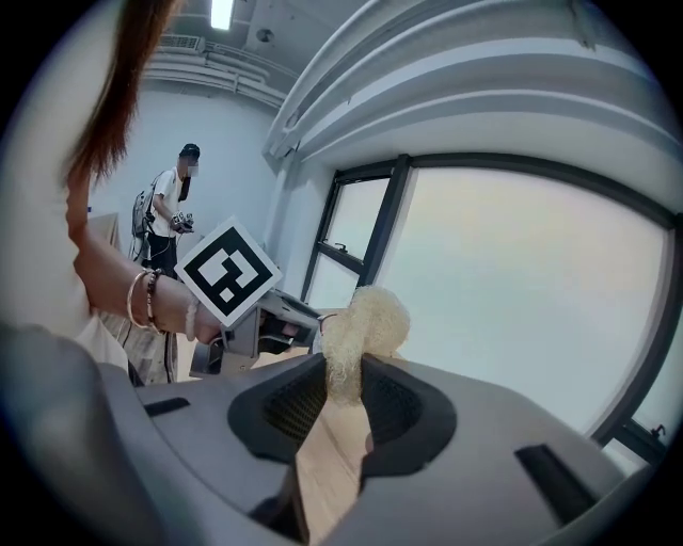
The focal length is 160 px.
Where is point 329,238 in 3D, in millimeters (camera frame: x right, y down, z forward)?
(-150, -393, 1763)

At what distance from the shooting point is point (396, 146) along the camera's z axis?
0.900 metres

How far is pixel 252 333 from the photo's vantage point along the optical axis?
0.394 feet

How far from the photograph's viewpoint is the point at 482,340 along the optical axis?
594mm

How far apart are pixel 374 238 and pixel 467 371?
38.73 inches

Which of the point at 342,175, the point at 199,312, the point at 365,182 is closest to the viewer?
the point at 199,312

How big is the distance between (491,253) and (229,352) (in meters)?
0.979

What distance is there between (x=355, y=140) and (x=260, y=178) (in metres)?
1.595

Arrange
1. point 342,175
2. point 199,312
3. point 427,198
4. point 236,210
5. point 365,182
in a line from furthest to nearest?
point 236,210 > point 342,175 > point 365,182 > point 427,198 > point 199,312

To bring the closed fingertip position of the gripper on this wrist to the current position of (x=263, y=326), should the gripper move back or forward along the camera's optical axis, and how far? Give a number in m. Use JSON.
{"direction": "forward", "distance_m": 0.041}

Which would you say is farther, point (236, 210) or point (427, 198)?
point (236, 210)

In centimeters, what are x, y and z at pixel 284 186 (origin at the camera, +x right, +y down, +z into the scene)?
(-79.0, -119.0, 196.6)

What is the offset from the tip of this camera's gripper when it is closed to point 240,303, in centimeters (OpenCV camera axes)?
(-7.3, -3.0, 0.6)

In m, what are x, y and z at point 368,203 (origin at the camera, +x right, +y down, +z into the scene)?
(0.225, -0.611, 1.321)

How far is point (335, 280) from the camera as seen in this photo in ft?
5.087

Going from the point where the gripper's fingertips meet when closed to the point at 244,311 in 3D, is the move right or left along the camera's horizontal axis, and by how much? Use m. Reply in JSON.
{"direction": "left", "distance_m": 0.070}

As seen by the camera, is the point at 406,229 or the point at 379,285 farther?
the point at 379,285

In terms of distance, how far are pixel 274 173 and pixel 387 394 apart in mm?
2655

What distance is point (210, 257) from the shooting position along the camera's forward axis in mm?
101

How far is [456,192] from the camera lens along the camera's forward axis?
0.775 metres

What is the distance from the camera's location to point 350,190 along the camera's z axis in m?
1.545

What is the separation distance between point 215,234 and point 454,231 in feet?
3.312

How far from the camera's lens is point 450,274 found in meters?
0.779

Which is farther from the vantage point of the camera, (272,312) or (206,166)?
(206,166)

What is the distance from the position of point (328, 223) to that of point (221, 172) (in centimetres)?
166.3

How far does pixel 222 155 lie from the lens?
1.576m

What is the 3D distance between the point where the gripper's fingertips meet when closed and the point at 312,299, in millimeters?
1855
